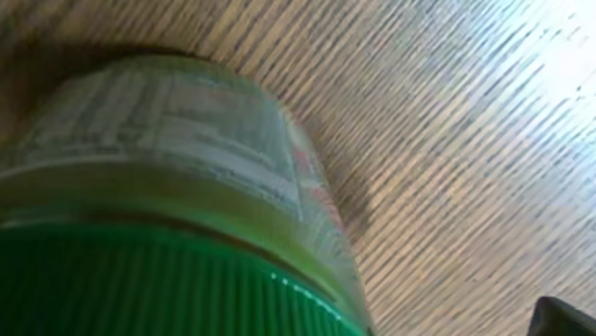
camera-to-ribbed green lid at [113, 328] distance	0.05 meters.
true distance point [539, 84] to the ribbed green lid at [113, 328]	0.10 meters.
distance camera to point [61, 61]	0.10 meters.
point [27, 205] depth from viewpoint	0.06 meters.
